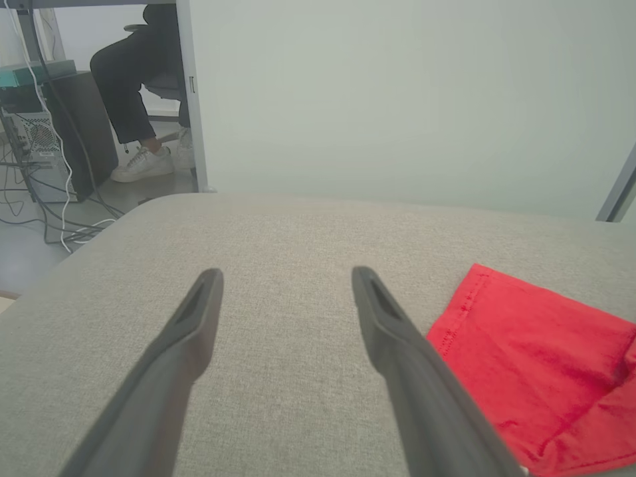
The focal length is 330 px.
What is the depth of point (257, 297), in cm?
29.3
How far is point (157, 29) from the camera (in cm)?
137.2
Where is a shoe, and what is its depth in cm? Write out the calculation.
Pixel: (150, 165)
Endpoints: (115, 169), (171, 156)
Size in pixels = √((171 − 115)² + (169 − 156)²) = 57 px
True size ≈ 27.5 cm
Distance from the camera = focal length × true size / size in pixels = 330 × 27.5 / 57 = 159.2 cm
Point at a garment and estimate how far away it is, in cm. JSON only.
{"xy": [144, 55], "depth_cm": 138.0}
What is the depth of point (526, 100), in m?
0.649
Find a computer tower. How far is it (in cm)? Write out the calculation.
Pixel: (35, 145)
Endpoints: (42, 84), (83, 199)
Size in pixels = √((83 − 42)² + (199 − 84)²) = 122 px
True size ≈ 44.1 cm
Distance from the camera = focal length × true size / size in pixels = 330 × 44.1 / 122 = 119.3 cm
